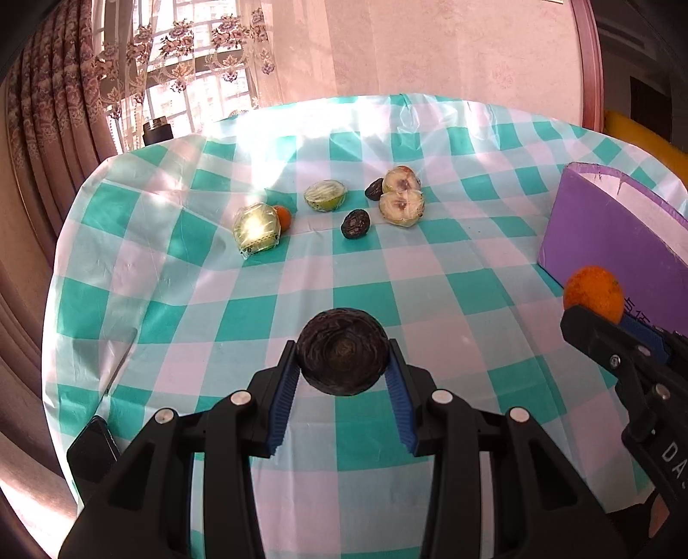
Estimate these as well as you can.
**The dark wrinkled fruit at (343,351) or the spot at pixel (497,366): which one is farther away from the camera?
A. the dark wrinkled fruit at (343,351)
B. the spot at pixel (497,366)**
B

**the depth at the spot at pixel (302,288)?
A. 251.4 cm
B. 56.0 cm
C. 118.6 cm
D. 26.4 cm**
D

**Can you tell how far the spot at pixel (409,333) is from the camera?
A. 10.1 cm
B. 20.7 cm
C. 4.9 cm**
B

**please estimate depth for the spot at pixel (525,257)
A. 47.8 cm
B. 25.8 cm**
B

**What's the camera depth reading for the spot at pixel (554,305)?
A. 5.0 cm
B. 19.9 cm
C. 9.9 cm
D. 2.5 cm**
B

